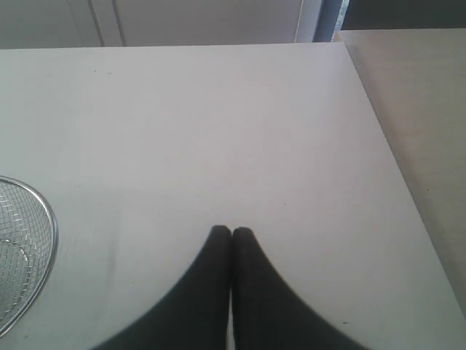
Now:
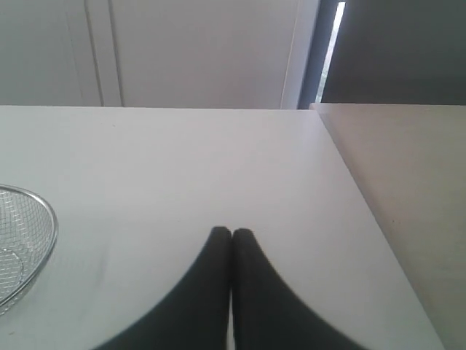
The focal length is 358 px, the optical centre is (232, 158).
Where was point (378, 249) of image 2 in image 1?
[411, 228]
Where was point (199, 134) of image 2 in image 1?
[207, 84]
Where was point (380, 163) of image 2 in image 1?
[416, 113]
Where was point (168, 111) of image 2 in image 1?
[169, 54]
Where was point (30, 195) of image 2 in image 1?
[23, 187]
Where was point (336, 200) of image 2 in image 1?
[365, 166]
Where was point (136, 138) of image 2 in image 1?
[135, 93]
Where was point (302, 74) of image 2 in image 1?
out of view
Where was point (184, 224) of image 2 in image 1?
[196, 205]
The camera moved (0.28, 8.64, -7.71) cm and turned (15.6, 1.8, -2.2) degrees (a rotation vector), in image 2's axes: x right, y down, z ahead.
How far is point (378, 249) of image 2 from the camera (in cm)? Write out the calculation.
Same point in image 1: (411, 228)
Lens distortion: small
Without the rotation = (411, 228) rotated by (-15.6, -1.8, 2.2) degrees = (409, 343)
Disparity in y = 343 - 249 = 94 px
Pixels from centre = 343 - 158 = 185 px
Depth = (focal length * move down - pixels from centre * move ahead) / disparity = (358 * 8.64 - 185 * (-7.71)) / 94 = (3093.12 - (-1426.35)) / 94 = 4519.47 / 94 = 48.1 cm
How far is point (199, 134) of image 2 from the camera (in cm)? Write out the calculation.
Same point in image 1: (207, 84)
Lens distortion: small
Without the rotation = (207, 84) rotated by (-15.6, -1.8, 2.2) degrees = (197, 181)
Disparity in y = 181 - 134 = 47 px
Pixels from centre = 181 - 158 = 23 px
Depth = (focal length * move down - pixels from centre * move ahead) / disparity = (358 * 8.64 - 23 * (-7.71)) / 47 = (3093.12 - (-177.33)) / 47 = 3270.45 / 47 = 69.6 cm
